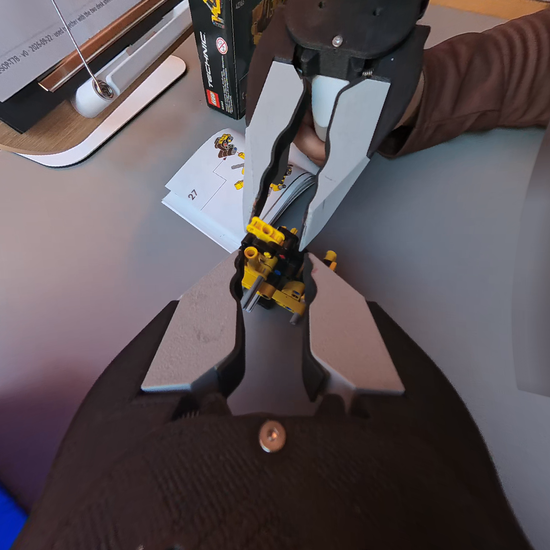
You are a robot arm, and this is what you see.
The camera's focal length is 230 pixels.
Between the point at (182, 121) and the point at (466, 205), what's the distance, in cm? 31.7 centimetres
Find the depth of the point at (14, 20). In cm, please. 13.7 centimetres
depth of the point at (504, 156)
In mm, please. 259 millimetres
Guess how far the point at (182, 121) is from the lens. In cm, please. 26.4 centimetres
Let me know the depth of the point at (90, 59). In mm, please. 167 millimetres
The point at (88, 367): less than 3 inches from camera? no
